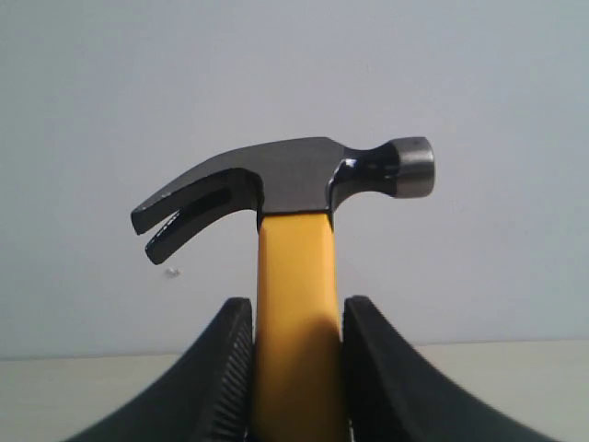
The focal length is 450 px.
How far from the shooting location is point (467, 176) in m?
0.51

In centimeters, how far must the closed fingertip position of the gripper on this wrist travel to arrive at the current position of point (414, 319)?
49.8

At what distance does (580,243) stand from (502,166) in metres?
0.13

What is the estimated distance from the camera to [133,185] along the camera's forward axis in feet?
1.90

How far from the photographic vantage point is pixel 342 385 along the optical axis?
0.314ft

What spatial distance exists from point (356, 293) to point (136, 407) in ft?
1.74

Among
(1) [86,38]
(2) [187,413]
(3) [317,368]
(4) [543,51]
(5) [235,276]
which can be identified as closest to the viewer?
(2) [187,413]

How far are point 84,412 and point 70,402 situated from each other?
3.8 centimetres

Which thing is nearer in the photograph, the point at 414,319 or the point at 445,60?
the point at 445,60

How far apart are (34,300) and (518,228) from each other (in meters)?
0.66

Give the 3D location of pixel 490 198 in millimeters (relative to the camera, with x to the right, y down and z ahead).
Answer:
(221, -5, 511)

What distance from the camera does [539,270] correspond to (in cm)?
52.9

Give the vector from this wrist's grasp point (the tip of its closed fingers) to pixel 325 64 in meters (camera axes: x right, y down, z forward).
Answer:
(0.033, -0.183, 0.371)

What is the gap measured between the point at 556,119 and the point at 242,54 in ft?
1.11

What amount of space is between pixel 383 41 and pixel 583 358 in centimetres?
41.4

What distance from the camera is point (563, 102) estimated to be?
1.531ft

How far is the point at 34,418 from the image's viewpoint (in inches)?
22.91

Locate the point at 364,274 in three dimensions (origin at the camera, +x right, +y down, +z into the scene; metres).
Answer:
(0.090, 0.090, 0.570)

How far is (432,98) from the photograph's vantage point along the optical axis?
486 millimetres

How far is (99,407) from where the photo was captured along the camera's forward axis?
58.2 centimetres

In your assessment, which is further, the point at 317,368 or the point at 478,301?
the point at 478,301

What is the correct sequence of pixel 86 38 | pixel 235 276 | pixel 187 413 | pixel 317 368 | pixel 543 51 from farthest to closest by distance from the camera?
pixel 235 276 → pixel 86 38 → pixel 543 51 → pixel 317 368 → pixel 187 413

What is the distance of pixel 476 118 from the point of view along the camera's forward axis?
0.49m

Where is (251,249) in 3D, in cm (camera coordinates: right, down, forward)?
(-5.4, 5.9, 58.6)

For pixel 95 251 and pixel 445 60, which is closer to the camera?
pixel 445 60

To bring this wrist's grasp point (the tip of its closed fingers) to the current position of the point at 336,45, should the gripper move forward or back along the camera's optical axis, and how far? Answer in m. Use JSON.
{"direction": "forward", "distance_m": 0.362}

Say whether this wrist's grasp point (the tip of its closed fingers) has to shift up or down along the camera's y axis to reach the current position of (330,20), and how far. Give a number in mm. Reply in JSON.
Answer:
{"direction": "up", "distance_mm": 223}
